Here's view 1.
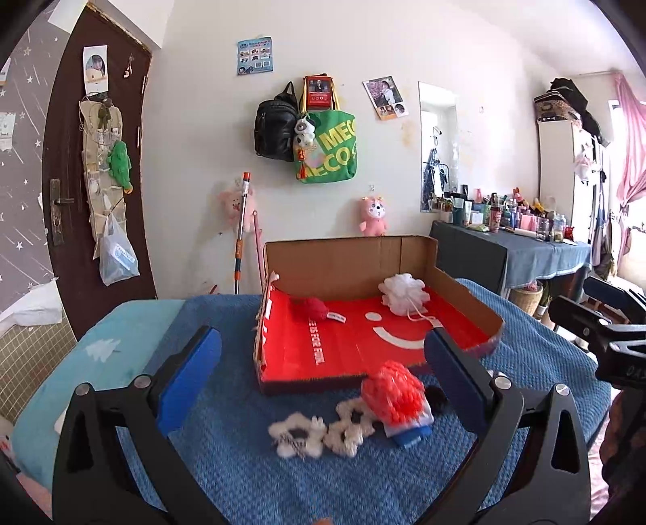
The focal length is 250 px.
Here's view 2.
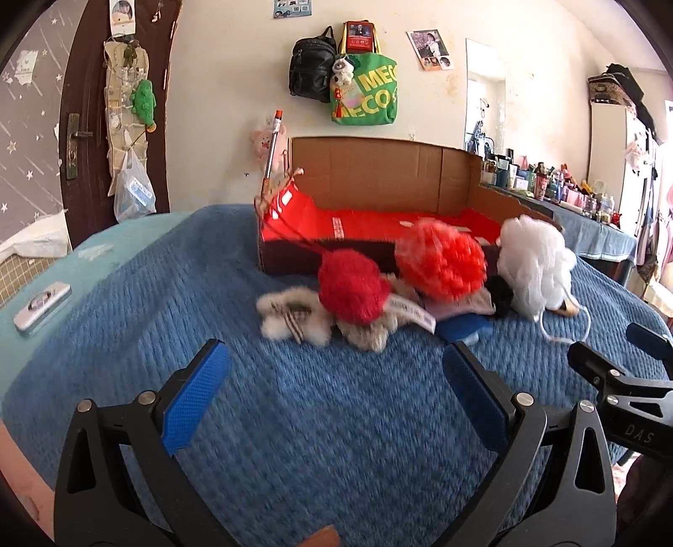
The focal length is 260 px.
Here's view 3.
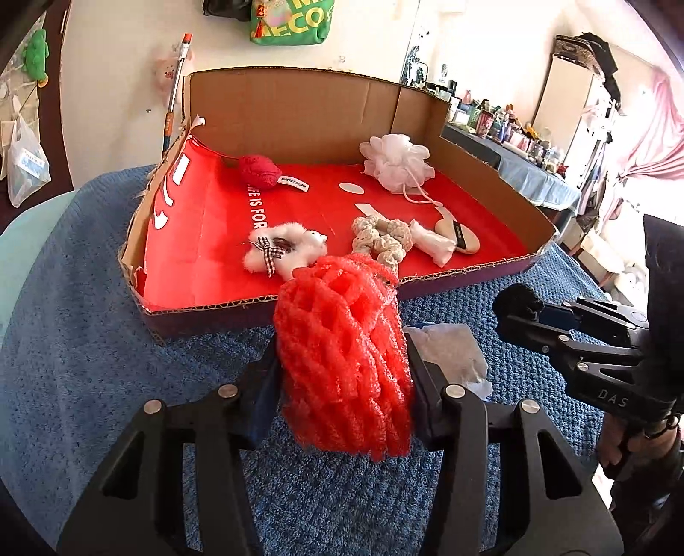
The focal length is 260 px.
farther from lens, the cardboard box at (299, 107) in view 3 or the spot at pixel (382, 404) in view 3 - The cardboard box at (299, 107) in view 3.
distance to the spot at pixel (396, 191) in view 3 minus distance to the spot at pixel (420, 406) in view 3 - 0.8 ft.
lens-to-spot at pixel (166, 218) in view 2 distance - 1.5 ft.
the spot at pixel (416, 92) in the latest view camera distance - 1.0 ft.
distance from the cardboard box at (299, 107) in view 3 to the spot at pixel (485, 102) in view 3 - 4.9 ft.
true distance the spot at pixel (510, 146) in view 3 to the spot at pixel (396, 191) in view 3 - 4.3 ft.
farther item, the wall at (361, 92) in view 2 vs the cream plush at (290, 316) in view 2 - The wall.
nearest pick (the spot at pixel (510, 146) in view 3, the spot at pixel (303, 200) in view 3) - The spot at pixel (303, 200) in view 3.
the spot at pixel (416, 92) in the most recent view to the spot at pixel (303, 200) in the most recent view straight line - 0.8 ft.
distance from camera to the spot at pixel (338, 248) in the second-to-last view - 0.7 ft.
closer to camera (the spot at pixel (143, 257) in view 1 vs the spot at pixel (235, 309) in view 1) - The spot at pixel (235, 309) in view 1.
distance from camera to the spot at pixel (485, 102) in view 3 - 3.8 ft.
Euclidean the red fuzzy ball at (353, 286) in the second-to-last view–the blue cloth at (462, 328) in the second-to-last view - 0.3 ft.
